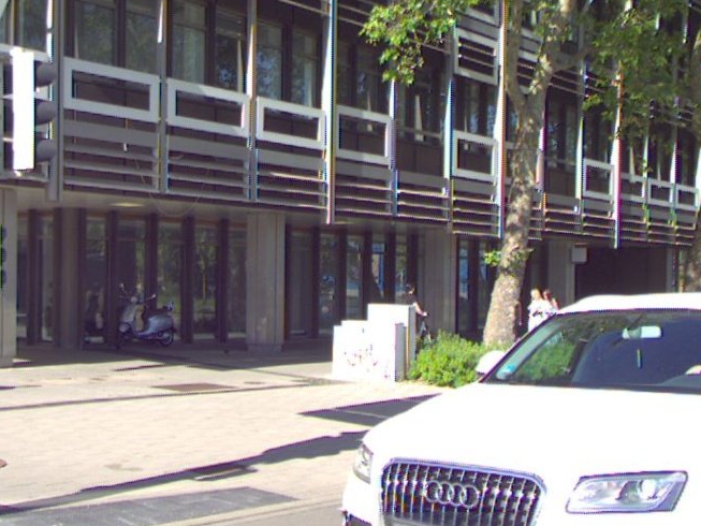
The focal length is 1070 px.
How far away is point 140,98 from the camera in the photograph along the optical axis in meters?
20.1

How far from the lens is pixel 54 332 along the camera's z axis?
22654mm

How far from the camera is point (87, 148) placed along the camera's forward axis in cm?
1768

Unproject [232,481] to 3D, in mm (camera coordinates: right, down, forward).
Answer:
(-1015, 1803, 9058)

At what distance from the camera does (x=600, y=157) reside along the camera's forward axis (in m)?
34.2

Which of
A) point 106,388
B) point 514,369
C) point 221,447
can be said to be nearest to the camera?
point 514,369

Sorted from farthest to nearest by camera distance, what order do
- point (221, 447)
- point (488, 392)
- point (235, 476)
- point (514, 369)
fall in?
point (221, 447) > point (235, 476) > point (514, 369) > point (488, 392)

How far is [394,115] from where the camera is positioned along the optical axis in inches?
994

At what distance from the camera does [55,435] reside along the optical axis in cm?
1086

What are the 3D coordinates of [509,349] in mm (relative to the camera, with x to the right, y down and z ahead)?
(952, 516, 6755)

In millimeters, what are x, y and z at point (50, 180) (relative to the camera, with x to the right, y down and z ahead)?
(-4936, -1325, 17124)

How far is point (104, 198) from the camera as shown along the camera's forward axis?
832 inches

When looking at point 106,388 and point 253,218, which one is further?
point 253,218

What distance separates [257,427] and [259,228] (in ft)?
40.5

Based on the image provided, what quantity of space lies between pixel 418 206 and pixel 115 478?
19687mm

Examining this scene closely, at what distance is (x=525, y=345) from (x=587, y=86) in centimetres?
2810

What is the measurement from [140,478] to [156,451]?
144cm

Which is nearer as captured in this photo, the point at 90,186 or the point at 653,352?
the point at 653,352

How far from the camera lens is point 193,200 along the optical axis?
71.3 feet

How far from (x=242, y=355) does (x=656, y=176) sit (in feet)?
67.1

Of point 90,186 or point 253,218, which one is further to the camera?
point 253,218

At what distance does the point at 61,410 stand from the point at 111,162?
6620 millimetres

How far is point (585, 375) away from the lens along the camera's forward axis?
5.84m
